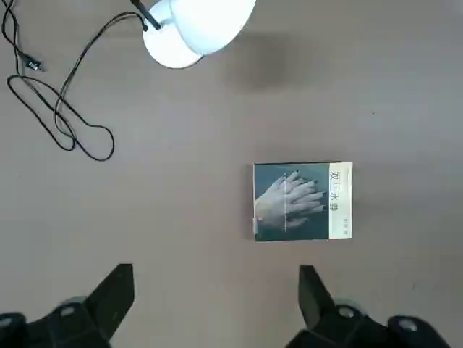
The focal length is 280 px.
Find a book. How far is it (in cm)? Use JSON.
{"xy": [302, 199], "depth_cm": 59.4}
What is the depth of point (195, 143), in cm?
60.8
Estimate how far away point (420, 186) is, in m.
0.603
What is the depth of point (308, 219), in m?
0.597
